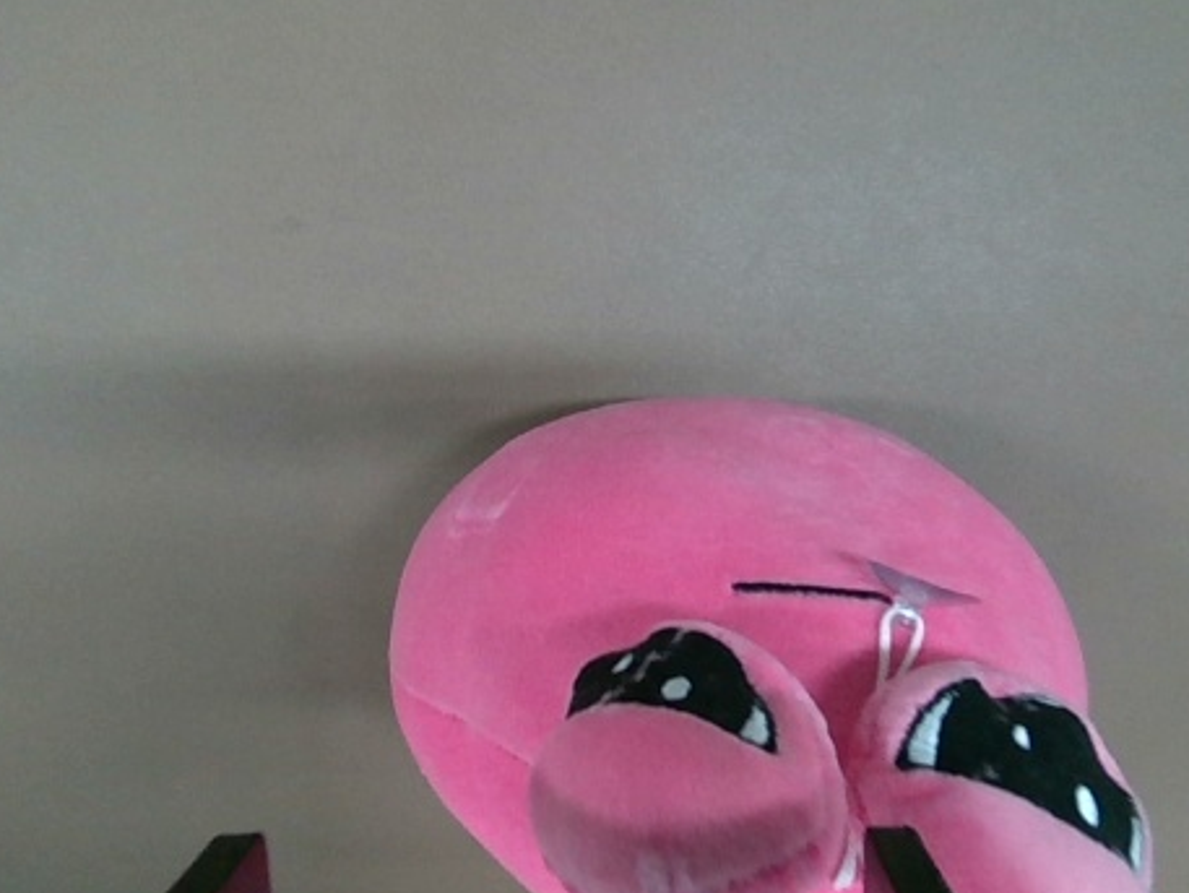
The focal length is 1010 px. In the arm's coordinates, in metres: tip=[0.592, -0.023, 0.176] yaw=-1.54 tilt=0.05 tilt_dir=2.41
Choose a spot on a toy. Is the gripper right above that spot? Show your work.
Toy: at (714, 636)
Where the gripper would land: (569, 844)
Gap right in the picture ≈ 0.025 m
Gap up in the picture ≈ 0.026 m
Picture right, in the arm's axes = (cos(yaw), sin(yaw)) = (cos(-1.54), sin(-1.54)) = (0.031, -1.000)
Picture up, in the arm's axes = (-sin(yaw), cos(yaw)) = (1.000, 0.031)
Move = gap right · picture right + gap up · picture up = 0.025 · (0.031, -1.000) + 0.026 · (1.000, 0.031) = (0.027, -0.024) m
Target = tip + move = (0.592, -0.023) + (0.027, -0.024) = (0.619, -0.047) m
Distance to move = √(0.027² + (-0.024)²) = 0.036 m
Lined up (within 0.02 m)? 0.036 ≥ 0.02, so no
